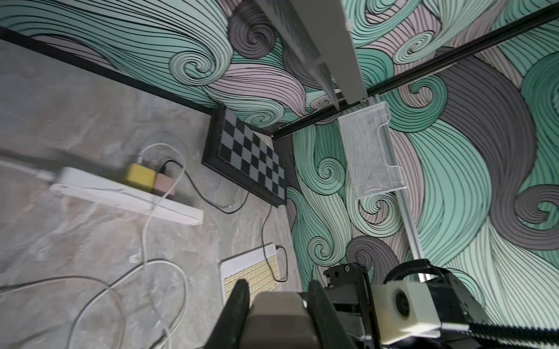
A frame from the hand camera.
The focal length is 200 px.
Input: Which is at less depth: point (377, 80) or point (66, 266)?
A. point (377, 80)
B. point (66, 266)
Output: B. point (66, 266)
Input: Which of point (284, 213) and point (100, 212) is at the front, depth-wise?
A. point (100, 212)
B. point (284, 213)
Output: A. point (100, 212)
Input: Depth of point (505, 55) from the viewer?
A. 99.2 cm
B. 54.9 cm
Output: B. 54.9 cm
Input: How far is point (343, 114) from me, looking through this camera?
A. 23.1 cm
B. 74.8 cm
C. 41.6 cm
Output: B. 74.8 cm
Input: Does the gap between the lens and point (272, 218) exceed 100 cm?
A. No
B. Yes
Output: A. No
Input: I'm wondering how far point (505, 55) is from point (100, 212).
A. 102.1 cm
B. 49.0 cm
C. 212.4 cm
D. 442.1 cm
Output: A. 102.1 cm
Input: How distant is point (284, 213) from point (343, 114)?
A. 86.2 cm
B. 174.3 cm
C. 42.6 cm
D. 352.7 cm
Output: C. 42.6 cm
